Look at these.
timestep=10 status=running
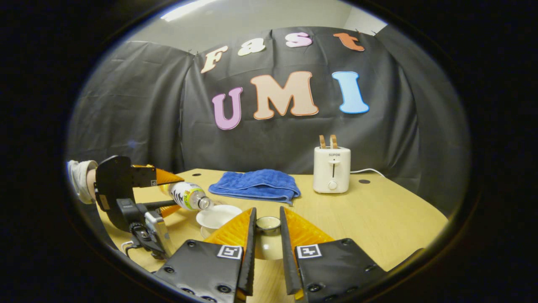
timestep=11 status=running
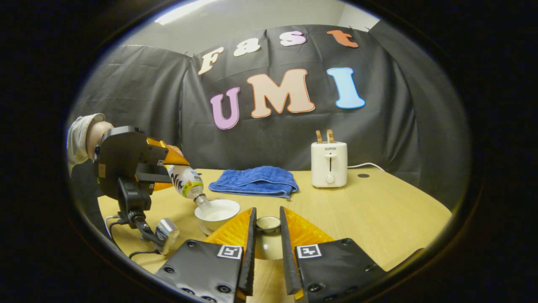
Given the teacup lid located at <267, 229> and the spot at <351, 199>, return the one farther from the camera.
The spot at <351, 199>
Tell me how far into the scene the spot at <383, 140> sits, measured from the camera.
~50.5 centimeters
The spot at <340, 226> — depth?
~21.3 centimeters
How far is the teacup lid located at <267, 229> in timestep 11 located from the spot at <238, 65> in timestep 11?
~111.5 centimeters
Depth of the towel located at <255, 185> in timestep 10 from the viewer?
~45.1 centimeters
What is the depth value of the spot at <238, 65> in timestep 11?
~78.9 centimeters
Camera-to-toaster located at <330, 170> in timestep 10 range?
~39.3 centimeters
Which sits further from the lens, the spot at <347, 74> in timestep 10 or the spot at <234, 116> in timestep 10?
The spot at <234, 116> in timestep 10
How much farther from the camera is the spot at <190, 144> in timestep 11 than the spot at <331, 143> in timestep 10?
54.6 centimeters
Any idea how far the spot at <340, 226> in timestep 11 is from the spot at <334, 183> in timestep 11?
~20.7 centimeters
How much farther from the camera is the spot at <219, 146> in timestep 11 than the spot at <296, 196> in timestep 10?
51.6 centimeters
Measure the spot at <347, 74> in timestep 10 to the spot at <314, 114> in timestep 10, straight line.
~35.2 centimeters
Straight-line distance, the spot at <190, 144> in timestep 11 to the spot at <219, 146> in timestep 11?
~34.2 centimeters
